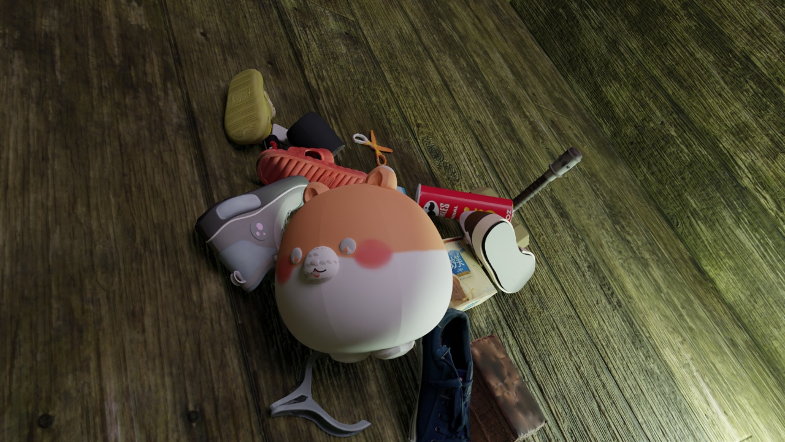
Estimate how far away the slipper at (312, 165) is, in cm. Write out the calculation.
Edges: (256, 168), (367, 174)
Real span parallel to the image plane ~ 21.5 cm
Apparent span = sqrt((367 - 256)**2 + (174 - 168)**2) = 111 px
Focal length ~ 560 px
Distance = focal length * real span / apparent span = 560 * 21.5 / 111 = 108.5 cm
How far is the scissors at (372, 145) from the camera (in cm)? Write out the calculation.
Edges: (355, 133), (386, 165)
Real span parallel to the image plane ~ 10.9 cm
Apparent span = sqrt((386 - 355)**2 + (165 - 133)**2) = 45 px
Distance = focal length * real span / apparent span = 560 * 10.9 / 45 = 135.6 cm
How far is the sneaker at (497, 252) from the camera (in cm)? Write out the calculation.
Edges: (466, 211), (521, 289)
Real span parallel to the image plane ~ 22.2 cm
Apparent span = sqrt((521 - 466)**2 + (289 - 211)**2) = 95 px
Distance = focal length * real span / apparent span = 560 * 22.2 / 95 = 130.9 cm
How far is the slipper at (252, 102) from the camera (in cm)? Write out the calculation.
Edges: (255, 69), (243, 145)
Real span parallel to the image plane ~ 15.2 cm
Apparent span = sqrt((255 - 243)**2 + (145 - 69)**2) = 77 px
Distance = focal length * real span / apparent span = 560 * 15.2 / 77 = 110.5 cm
